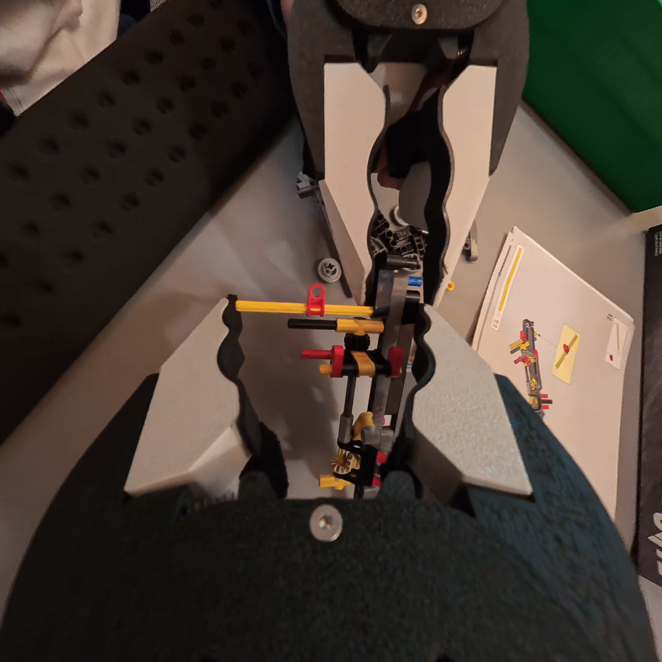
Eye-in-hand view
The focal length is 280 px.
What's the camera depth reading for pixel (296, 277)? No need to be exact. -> 8 inches
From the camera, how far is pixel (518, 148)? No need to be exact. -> 12 inches
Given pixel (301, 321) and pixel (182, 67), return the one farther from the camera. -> pixel (182, 67)
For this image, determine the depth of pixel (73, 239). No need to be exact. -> 6 inches
